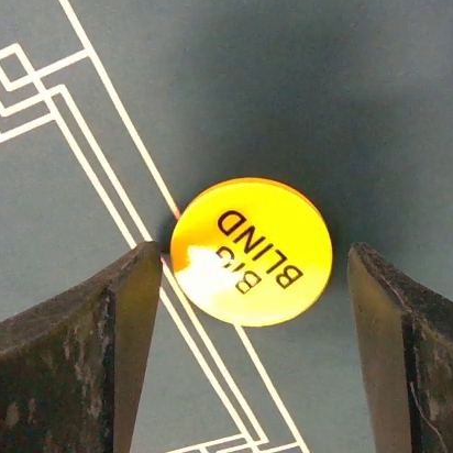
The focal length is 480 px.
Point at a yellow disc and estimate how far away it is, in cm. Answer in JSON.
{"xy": [252, 241], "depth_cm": 14.7}
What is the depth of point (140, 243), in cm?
14.3
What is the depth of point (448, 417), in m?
0.065
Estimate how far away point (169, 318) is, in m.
0.166
